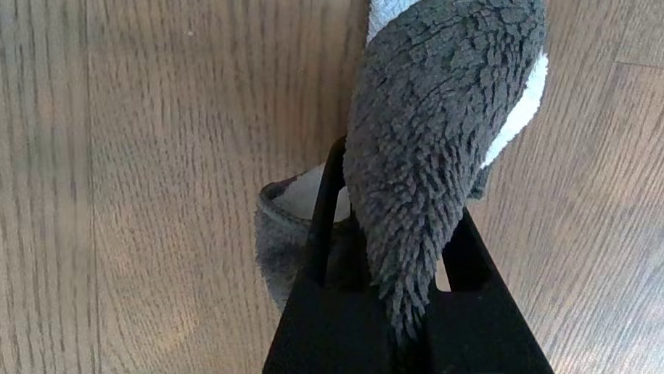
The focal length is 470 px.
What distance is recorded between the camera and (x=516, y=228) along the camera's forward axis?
286 millimetres

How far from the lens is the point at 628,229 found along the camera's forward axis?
0.32m

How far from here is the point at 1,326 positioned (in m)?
0.21

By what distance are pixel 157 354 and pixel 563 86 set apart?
0.26m

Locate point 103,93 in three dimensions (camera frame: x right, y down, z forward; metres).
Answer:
(-0.091, -0.037, 0.187)

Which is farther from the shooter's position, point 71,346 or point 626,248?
point 626,248

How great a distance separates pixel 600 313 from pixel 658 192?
0.10 meters

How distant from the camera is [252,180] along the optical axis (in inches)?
8.74

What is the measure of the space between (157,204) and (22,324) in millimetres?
83

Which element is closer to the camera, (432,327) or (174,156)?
(432,327)

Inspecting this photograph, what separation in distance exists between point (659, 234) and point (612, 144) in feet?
0.33

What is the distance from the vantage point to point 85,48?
17.8 centimetres

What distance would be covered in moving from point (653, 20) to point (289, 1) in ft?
0.68

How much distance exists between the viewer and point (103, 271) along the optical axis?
218 millimetres

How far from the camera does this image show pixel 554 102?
258 mm

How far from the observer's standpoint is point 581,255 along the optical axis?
12.44 inches

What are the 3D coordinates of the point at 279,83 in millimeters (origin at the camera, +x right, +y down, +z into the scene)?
(-23, -46, 206)

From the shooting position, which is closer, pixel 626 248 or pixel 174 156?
pixel 174 156

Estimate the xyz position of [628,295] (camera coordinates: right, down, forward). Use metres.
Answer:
(0.224, 0.082, 0.351)

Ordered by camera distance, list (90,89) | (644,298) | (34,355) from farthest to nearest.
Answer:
1. (644,298)
2. (34,355)
3. (90,89)

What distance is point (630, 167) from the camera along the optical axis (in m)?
0.30

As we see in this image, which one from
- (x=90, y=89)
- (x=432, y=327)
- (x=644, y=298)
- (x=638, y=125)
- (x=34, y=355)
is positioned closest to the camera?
(x=432, y=327)

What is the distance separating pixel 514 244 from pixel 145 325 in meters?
0.22
